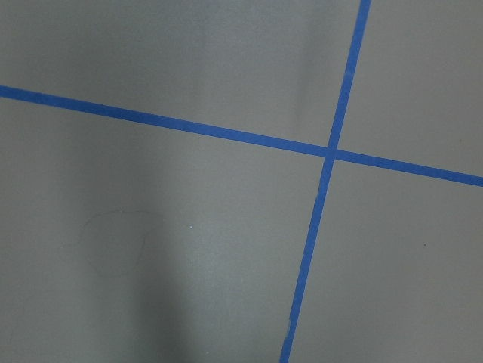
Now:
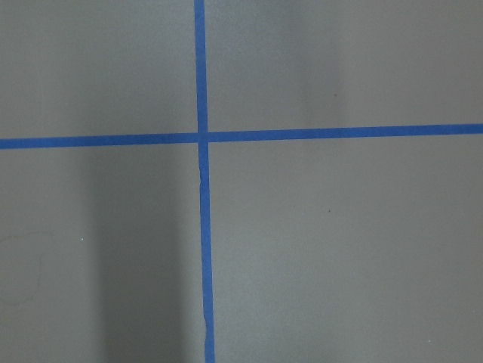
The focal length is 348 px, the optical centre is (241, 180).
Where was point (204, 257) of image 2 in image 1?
[303, 265]
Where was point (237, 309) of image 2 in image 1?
[320, 317]
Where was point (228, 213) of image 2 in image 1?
[335, 229]
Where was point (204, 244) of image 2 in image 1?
[305, 254]
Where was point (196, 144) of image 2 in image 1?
[323, 158]
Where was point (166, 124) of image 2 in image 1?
[299, 132]
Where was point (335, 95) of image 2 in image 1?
[460, 140]
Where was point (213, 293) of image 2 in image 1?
[303, 299]
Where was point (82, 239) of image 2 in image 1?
[191, 227]
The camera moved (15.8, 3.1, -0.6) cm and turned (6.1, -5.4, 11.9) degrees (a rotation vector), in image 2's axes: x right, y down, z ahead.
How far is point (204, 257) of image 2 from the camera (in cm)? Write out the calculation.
In image 1: (303, 265)
Lens distortion: small
With the camera's turn undone = (303, 265) rotated by (-6.1, 5.4, -11.9) degrees = (361, 289)
Disparity in x = 361 - 204 = 157 px
Pixels from centre = 361 - 241 = 120 px
Depth = (focal length · move right - pixels from centre · move ahead) / disparity = (348 · 15.8 - 120 · (-0.6)) / 157 = (5498.4 - (-72)) / 157 = 5570.4 / 157 = 35.5 cm
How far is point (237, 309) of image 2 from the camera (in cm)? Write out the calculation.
In image 1: (320, 317)
Lens distortion: small
With the camera's turn undone = (320, 317) rotated by (-6.1, 5.4, -11.9) degrees = (393, 342)
Disparity in x = 393 - 237 = 156 px
Pixels from centre = 393 - 241 = 152 px
Depth = (focal length · move right - pixels from centre · move ahead) / disparity = (348 · 15.8 - 152 · (-0.6)) / 156 = (5498.4 - (-91.2)) / 156 = 5589.6 / 156 = 35.8 cm
